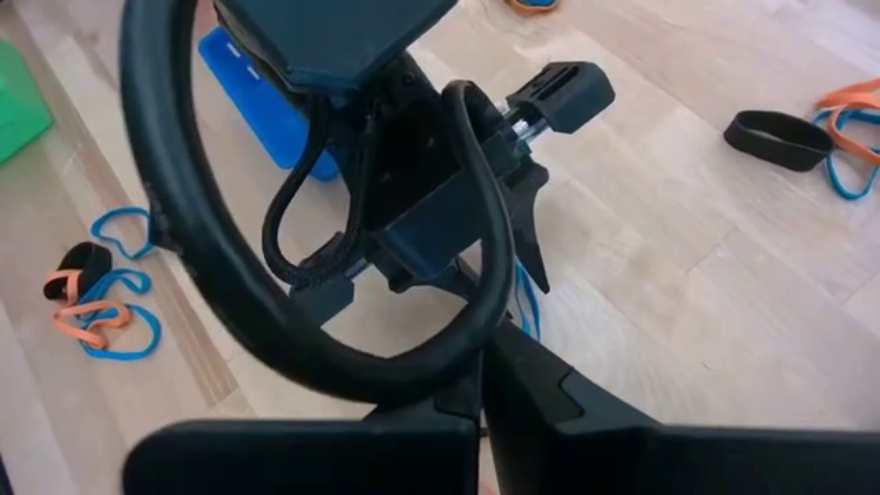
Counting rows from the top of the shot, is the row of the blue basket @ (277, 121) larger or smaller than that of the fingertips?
The row number is smaller for the blue basket @ (277, 121).
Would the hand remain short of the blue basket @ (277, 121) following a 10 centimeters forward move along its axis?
Yes
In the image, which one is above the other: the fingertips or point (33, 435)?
In the image, the fingertips are above point (33, 435).
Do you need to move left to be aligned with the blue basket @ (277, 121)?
Yes
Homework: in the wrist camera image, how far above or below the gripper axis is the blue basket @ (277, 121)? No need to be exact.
About 3 centimeters up.
